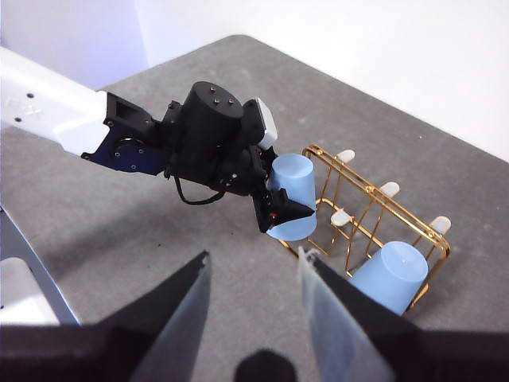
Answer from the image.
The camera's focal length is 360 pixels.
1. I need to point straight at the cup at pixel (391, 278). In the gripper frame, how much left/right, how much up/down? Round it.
right by 0.15 meters, down by 0.17 meters
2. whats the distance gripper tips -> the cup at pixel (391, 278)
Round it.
0.32 meters
